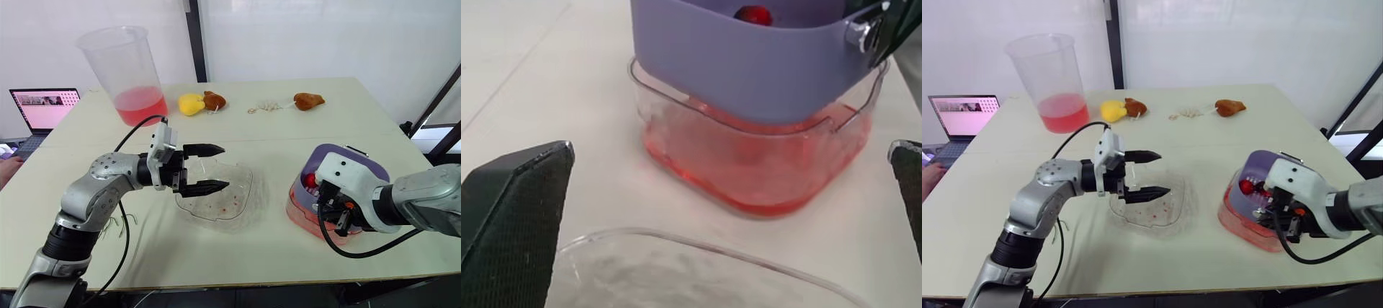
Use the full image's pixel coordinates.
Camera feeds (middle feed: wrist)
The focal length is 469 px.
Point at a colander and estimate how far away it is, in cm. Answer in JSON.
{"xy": [750, 55], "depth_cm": 23.6}
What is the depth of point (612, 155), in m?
0.360
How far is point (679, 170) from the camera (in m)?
0.332
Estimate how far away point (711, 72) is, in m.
0.261
